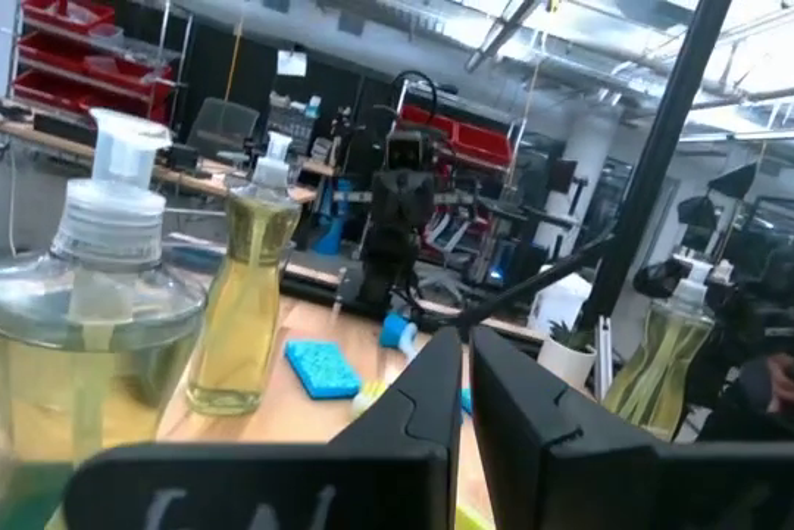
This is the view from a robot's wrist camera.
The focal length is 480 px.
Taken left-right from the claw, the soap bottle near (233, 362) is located 6.9 in to the left.
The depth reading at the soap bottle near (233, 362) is 16.0 in.
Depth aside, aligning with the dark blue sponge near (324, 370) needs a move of 4.8 in to the left and 9.0 in down.
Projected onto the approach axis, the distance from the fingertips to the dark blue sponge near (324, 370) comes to 14.1 in.
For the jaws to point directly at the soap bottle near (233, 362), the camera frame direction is down.
